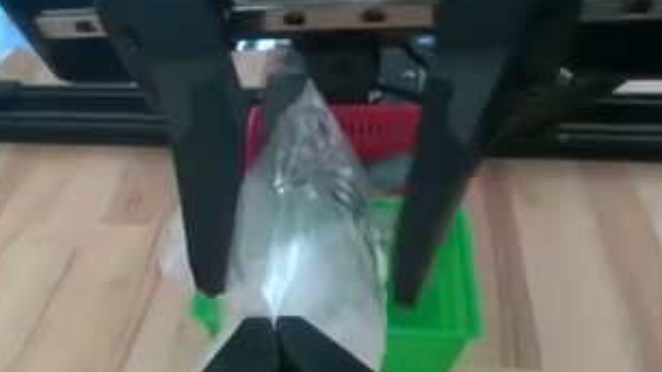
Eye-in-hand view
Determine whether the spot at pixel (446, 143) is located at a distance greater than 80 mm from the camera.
yes
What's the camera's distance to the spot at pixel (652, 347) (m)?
0.435 m
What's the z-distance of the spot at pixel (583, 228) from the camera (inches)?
20.5 in
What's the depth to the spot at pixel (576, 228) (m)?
0.520 m
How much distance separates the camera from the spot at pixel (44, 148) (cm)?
60.8 cm
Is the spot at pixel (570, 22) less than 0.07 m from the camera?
no
